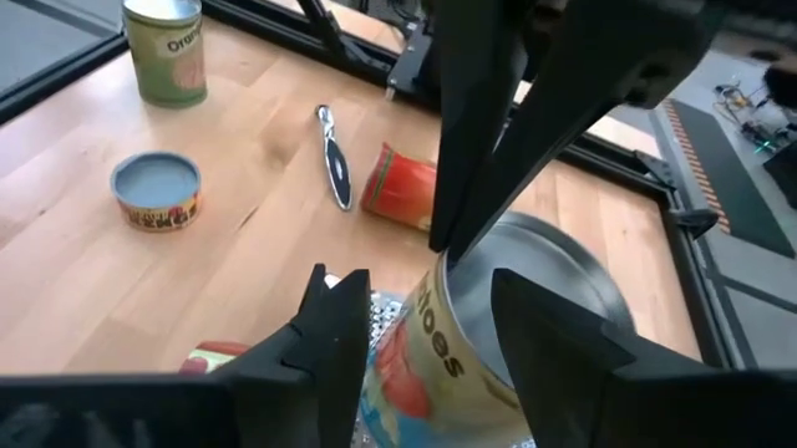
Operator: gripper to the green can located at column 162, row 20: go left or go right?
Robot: left
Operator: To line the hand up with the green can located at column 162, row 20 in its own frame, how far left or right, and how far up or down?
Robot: left 221 mm; up 98 mm
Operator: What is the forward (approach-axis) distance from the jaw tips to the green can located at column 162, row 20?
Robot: 301 mm
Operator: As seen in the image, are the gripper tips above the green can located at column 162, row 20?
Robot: no
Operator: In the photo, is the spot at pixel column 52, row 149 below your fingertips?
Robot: no
